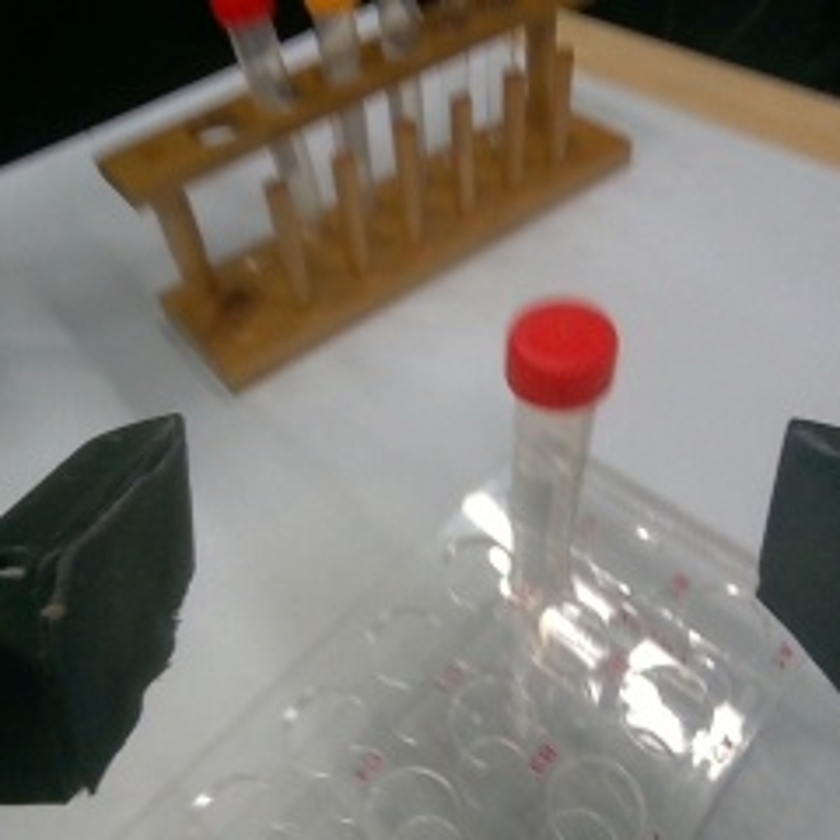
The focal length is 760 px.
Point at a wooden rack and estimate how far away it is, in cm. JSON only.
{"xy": [260, 302], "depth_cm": 33.2}
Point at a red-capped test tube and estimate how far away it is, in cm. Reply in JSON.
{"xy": [565, 341], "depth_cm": 14.0}
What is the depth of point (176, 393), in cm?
32.1
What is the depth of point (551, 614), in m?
0.167
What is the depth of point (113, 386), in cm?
32.8
